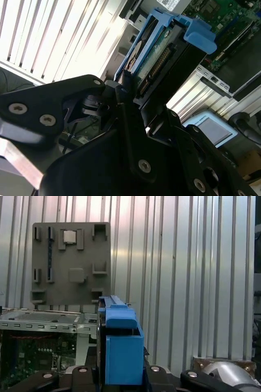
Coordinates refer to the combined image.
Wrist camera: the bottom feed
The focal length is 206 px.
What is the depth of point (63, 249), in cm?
53.6
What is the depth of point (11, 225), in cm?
55.4
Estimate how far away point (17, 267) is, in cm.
54.8
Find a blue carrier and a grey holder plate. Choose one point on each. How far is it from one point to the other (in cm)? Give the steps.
Blue carrier: at (121, 349), depth ~ 11.3 cm
Grey holder plate: at (70, 261), depth ~ 54.2 cm
Gap in the image plane ~ 12.1 cm
Depth gap = 54.2 - 11.3 = 42.9 cm
Straight-line distance = sqrt(gap in the image plane**2 + depth gap**2) = sqrt(12.1**2 + 42.9**2) = 44.6 cm
